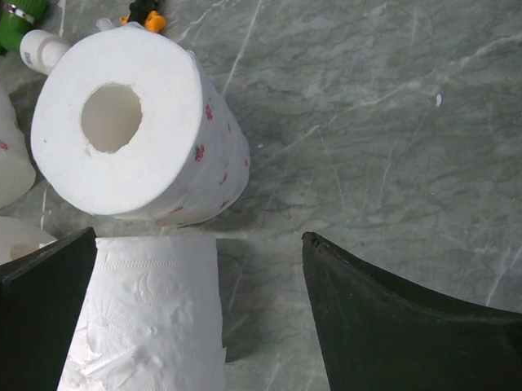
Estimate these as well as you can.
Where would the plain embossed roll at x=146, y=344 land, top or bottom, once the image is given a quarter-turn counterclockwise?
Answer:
bottom
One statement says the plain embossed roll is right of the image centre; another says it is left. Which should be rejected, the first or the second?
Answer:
the first
